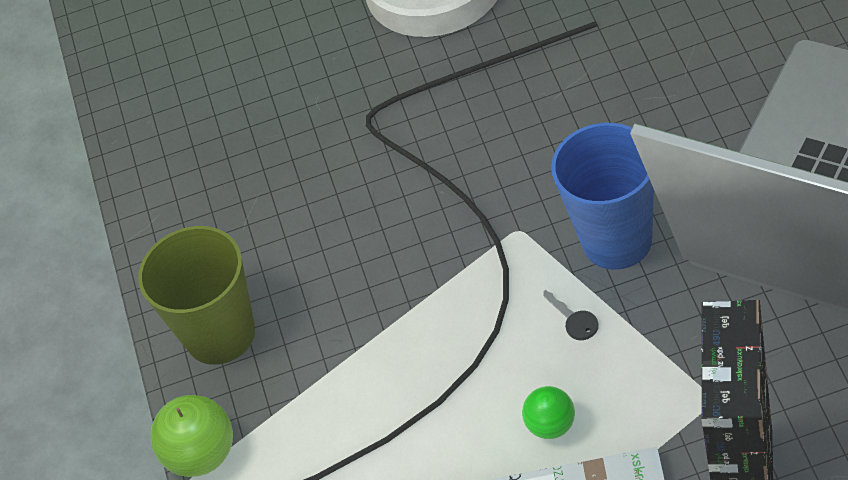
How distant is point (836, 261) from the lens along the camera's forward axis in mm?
1503

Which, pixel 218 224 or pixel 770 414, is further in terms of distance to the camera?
pixel 218 224

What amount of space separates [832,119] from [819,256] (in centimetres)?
21.5

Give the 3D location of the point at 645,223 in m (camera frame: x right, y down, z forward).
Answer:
(0.172, -0.013, 1.616)

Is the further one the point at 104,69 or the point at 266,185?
the point at 104,69

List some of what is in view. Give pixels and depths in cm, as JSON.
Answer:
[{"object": "cup", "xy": [604, 177], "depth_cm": 165.1}]

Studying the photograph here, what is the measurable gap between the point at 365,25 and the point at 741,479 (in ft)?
2.067

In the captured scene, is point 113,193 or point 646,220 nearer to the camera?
point 646,220

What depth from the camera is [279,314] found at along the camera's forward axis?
1688mm

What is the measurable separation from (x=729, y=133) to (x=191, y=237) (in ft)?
1.477

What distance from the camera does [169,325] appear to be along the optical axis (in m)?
1.626

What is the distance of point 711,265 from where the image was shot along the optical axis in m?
1.624

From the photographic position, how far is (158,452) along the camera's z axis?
157.9 centimetres

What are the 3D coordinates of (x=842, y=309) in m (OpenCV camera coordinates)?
(0.320, 0.053, 1.587)

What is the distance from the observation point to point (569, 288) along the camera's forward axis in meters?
1.650

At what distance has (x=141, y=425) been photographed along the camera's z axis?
2684mm

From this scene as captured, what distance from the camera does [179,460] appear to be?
157.1 centimetres

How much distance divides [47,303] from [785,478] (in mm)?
1533
